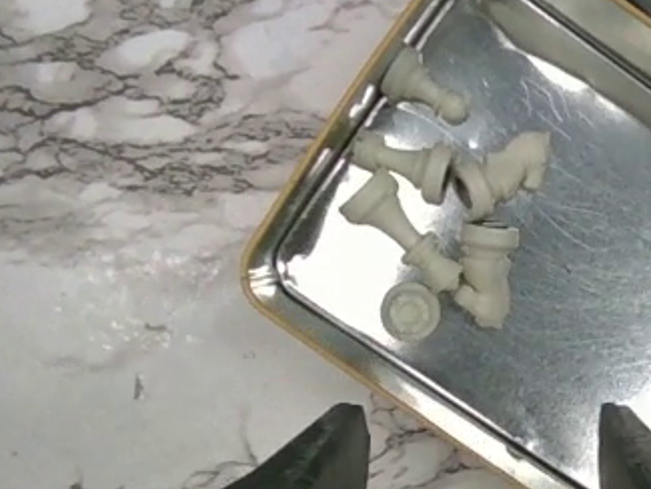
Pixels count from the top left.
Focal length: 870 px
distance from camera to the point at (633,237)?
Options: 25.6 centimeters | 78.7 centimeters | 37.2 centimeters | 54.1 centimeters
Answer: 25.6 centimeters
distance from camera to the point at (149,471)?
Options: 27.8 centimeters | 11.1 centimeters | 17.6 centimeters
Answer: 27.8 centimeters
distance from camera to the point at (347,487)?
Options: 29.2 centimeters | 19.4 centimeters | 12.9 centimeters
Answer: 12.9 centimeters
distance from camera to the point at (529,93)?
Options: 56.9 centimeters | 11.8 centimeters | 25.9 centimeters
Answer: 25.9 centimeters
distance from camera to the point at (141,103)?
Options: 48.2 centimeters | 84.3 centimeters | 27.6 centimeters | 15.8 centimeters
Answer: 27.6 centimeters
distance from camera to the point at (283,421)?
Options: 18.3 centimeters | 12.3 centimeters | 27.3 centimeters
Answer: 27.3 centimeters
